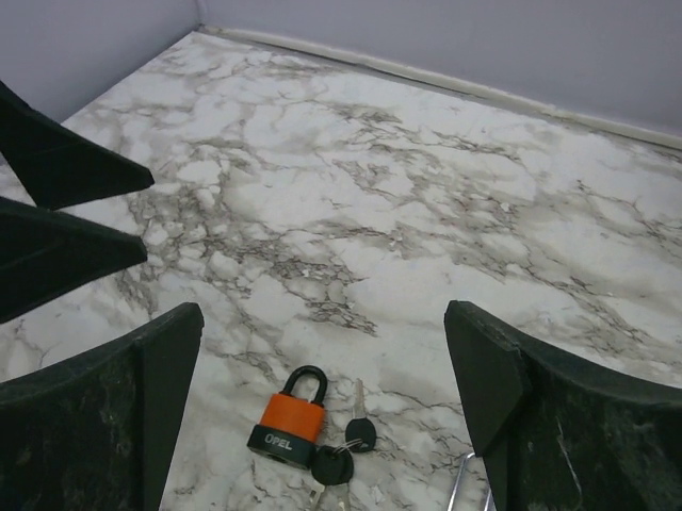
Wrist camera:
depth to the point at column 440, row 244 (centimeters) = 39
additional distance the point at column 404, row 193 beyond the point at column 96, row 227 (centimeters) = 24
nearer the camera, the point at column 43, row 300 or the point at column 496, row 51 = point at column 43, row 300
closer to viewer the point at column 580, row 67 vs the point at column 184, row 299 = point at column 184, row 299
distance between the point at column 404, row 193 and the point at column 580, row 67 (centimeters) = 24
